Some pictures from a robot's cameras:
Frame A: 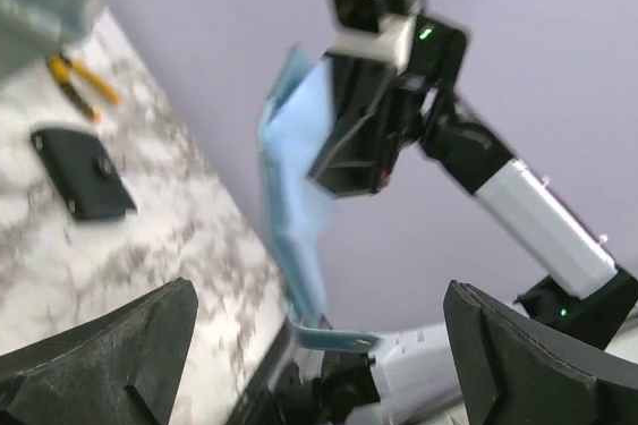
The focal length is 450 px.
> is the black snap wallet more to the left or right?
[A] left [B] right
A
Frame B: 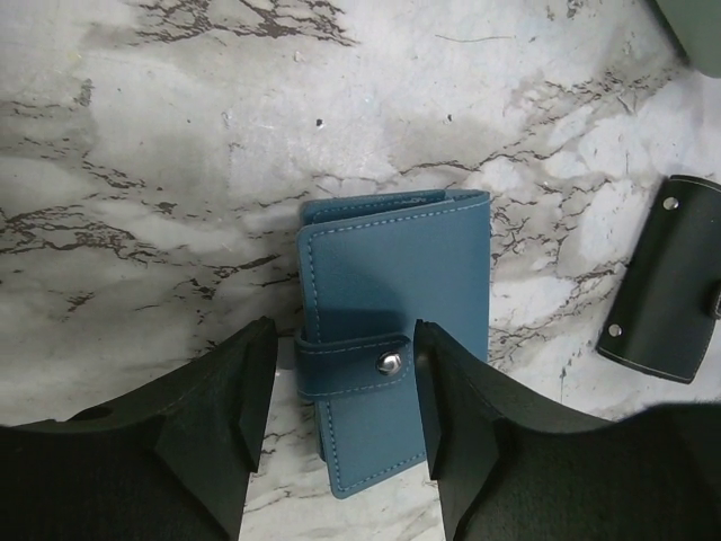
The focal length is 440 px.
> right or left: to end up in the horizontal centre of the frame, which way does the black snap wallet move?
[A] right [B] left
B
